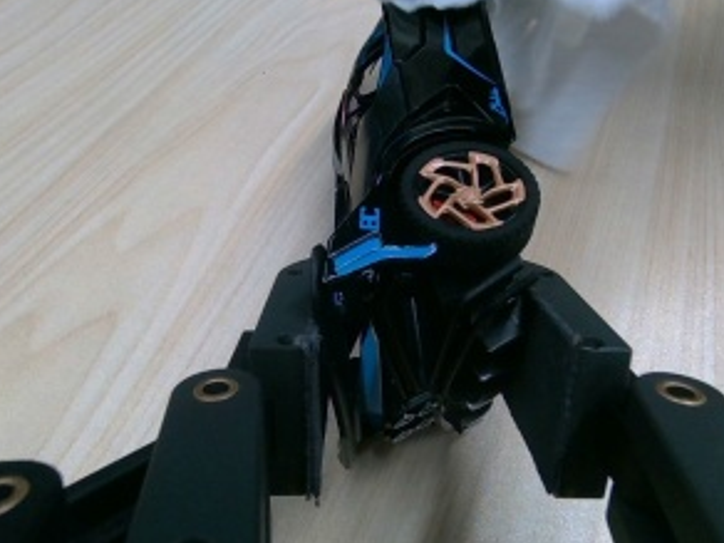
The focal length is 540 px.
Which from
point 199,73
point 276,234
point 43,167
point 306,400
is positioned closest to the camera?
point 306,400

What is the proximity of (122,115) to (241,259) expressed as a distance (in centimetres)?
8.8

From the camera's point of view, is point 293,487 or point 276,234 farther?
point 276,234

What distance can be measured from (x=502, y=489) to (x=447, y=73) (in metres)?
0.088

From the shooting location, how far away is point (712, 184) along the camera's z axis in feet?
0.557

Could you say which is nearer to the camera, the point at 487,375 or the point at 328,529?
the point at 487,375

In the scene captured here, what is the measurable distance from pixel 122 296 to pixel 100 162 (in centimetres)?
6.0

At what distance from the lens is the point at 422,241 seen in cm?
7.3

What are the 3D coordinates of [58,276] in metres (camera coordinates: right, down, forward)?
(-0.089, 0.001, 0.158)

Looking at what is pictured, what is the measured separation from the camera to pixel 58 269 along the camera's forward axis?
0.525ft

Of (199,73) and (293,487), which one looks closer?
(293,487)

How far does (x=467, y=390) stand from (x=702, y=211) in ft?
0.410

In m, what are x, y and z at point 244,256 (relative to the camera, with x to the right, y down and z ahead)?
(-0.035, -0.004, 0.160)

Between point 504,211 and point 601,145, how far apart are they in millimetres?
132

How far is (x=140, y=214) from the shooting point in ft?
0.563

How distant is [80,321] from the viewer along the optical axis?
0.489 ft

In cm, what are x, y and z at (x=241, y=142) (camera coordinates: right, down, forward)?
(-4.2, -4.6, 19.0)

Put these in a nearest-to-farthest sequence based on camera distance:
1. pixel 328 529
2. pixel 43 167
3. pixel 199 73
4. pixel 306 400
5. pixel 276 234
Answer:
pixel 306 400
pixel 328 529
pixel 276 234
pixel 43 167
pixel 199 73

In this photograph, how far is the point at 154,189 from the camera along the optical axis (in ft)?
0.583

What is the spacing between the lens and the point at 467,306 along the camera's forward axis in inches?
3.06

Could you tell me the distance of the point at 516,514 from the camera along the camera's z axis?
0.381 feet

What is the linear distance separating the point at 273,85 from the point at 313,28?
0.138 feet

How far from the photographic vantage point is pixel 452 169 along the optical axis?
0.247 ft
